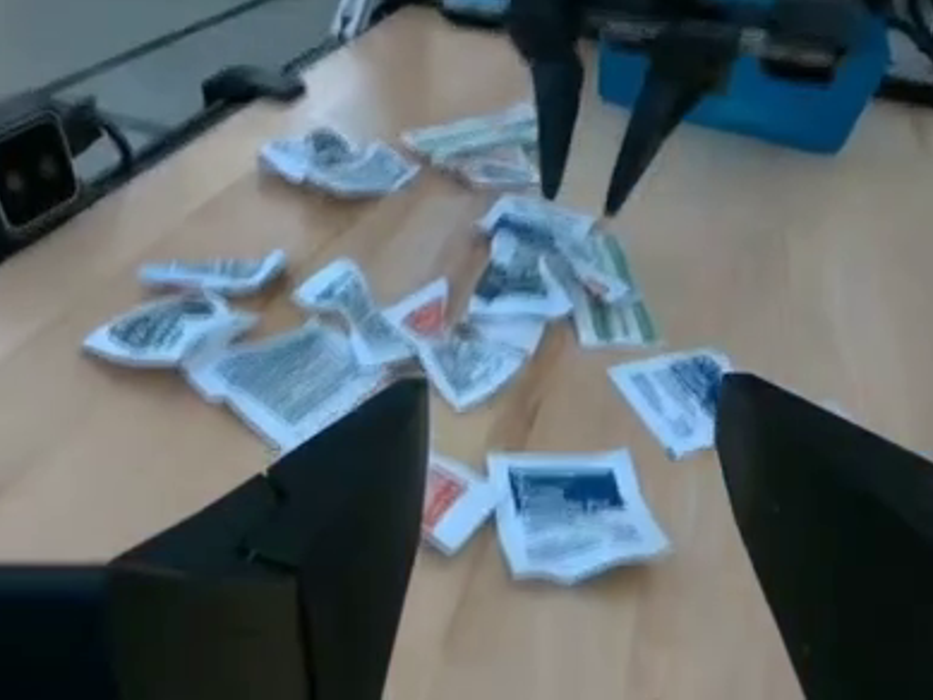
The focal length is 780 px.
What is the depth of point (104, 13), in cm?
279.3
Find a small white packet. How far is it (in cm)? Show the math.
Location: (579, 530)
Opposite edges: (496, 524), (643, 502)
Apparent size = √((643 − 496)² + (524 − 502)²) = 149 px
Actual size ≈ 4.9 cm
Distance = focal length × actual size ÷ apparent size = 780 × 4.9 ÷ 149 = 25.7 cm
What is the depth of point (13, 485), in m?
0.232
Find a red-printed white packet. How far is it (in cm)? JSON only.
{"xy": [461, 495], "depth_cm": 24.4}
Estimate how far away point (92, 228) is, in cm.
35.0
